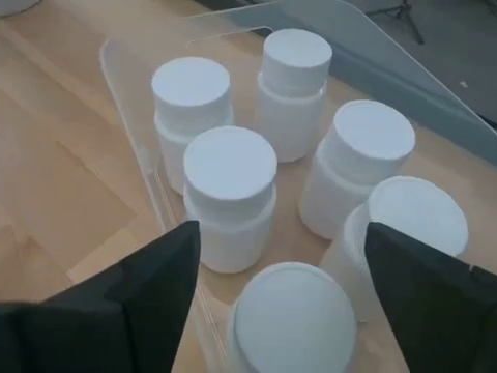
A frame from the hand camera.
quick one: does the round cap at (410, 205) have to move left or right to line up with the gripper? Answer: left
left or right: gripper position relative to the white cap at (297, 50) in the image? Answer: left
Down or up in the picture: which way must the white cap at (297, 50) go to end up at the round cap at (410, 205)? Answer: down
Moving the round cap at (410, 205) toward the bottle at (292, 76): is that a move to the left or to the right in this view? Answer: left
Regarding the picture, is the bottle down or up from the round cap at (410, 205)? Answer: up
